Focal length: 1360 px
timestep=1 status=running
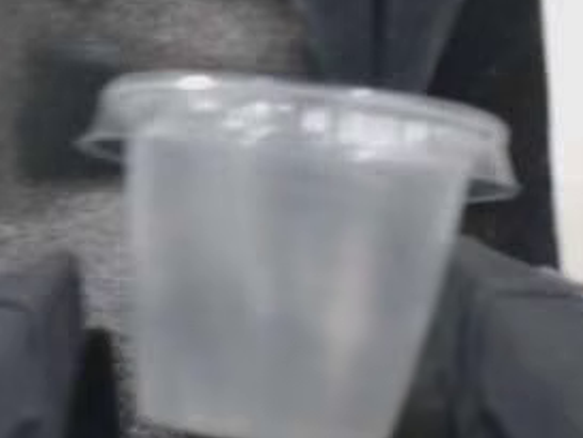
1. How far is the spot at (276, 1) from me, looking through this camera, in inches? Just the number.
7.2
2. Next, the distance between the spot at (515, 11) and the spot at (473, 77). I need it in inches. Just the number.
0.4
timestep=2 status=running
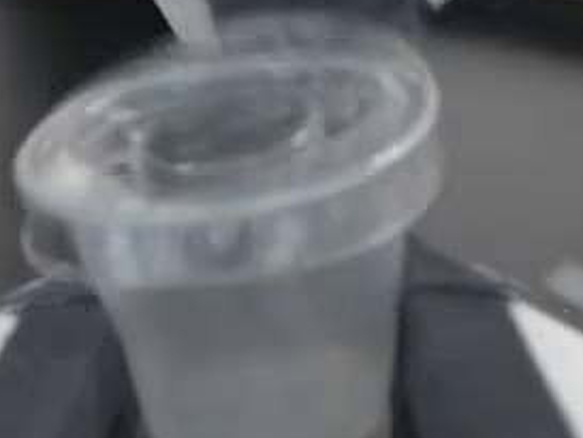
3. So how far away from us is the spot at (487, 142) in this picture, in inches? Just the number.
19.5
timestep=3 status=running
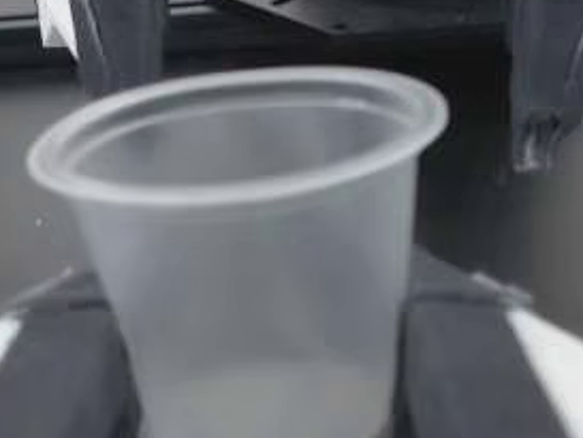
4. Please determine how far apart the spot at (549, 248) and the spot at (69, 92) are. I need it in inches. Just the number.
9.5
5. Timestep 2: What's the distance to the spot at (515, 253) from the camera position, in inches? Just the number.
17.1
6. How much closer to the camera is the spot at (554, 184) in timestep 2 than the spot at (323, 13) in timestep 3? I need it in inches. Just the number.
3.8
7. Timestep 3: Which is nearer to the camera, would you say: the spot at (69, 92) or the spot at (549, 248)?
spot at (549, 248)
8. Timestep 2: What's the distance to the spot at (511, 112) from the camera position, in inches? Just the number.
20.5
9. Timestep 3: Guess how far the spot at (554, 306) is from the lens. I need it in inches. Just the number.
16.9
